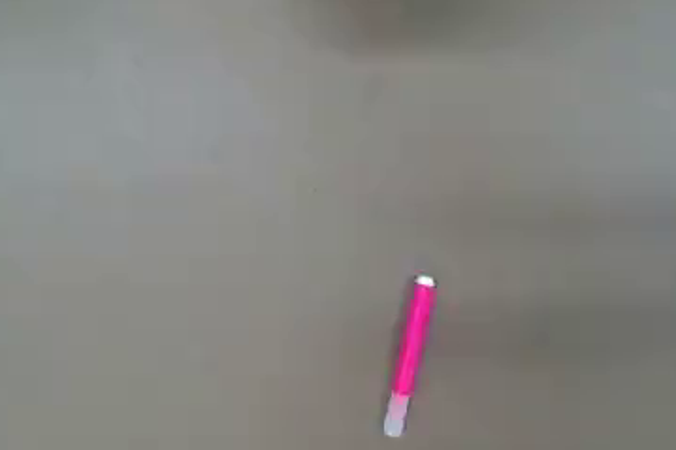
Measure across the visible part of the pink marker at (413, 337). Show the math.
True span ≈ 13.4 cm
Edge pixels: (393, 435), (427, 275)
Span in pixels = √((427 - 393)² + (435 - 275)²) = 164 px
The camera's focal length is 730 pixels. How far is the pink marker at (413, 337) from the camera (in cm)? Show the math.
Depth = focal length · true span / span in pixels = 730 · 13.4 / 164 = 59.6 cm
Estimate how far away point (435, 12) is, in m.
0.556
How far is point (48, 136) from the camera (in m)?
0.568
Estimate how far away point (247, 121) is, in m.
0.567
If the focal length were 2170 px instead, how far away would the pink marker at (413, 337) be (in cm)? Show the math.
Depth = focal length · true span / span in pixels = 2170 · 13.4 / 164 = 177.3 cm
